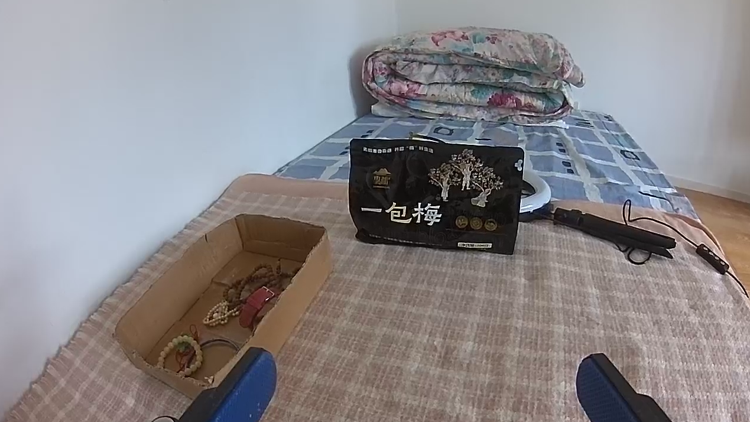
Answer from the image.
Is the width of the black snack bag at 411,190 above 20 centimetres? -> no
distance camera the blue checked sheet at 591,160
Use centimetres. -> 88.2 centimetres
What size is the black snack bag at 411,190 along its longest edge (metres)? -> 0.234 metres
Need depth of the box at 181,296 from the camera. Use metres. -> 0.386 metres
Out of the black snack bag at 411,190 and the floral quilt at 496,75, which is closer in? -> the black snack bag
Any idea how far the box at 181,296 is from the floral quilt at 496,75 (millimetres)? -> 1087 millimetres
